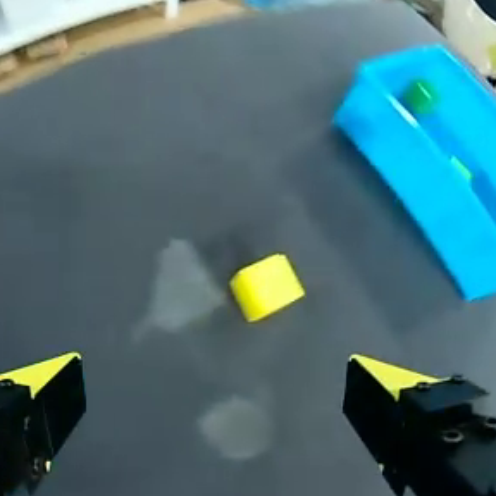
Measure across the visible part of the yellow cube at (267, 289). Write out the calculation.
True size ≈ 3.2 cm
Opposite edges: (255, 264), (278, 311)
Apparent size = √((278 − 255)² + (311 − 264)²) = 52 px
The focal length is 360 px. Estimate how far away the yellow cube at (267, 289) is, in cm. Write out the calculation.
Depth = focal length × true size ÷ apparent size = 360 × 3.2 ÷ 52 = 22.2 cm
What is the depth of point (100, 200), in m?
0.265
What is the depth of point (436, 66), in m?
0.329
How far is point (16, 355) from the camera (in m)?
0.208
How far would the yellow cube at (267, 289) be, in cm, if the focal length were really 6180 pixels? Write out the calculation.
Depth = focal length × true size ÷ apparent size = 6180 × 3.2 ÷ 52 = 380.3 cm
